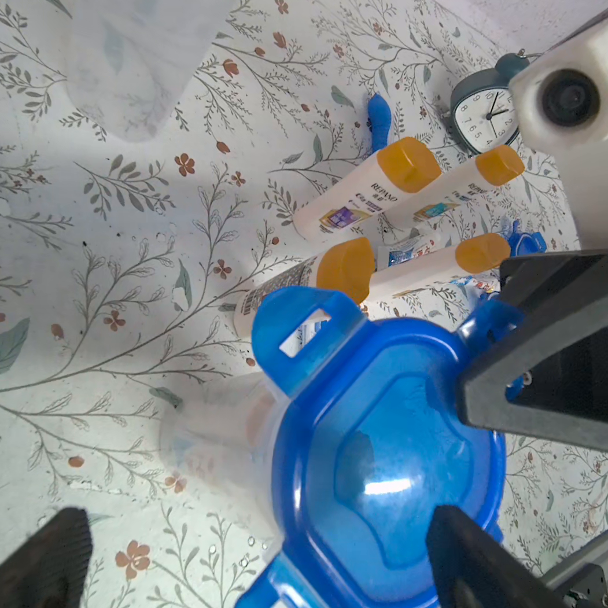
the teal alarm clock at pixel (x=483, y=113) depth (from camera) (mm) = 472
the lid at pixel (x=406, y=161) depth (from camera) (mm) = 251
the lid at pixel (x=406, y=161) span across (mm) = 32
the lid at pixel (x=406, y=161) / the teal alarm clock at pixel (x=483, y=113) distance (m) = 0.31
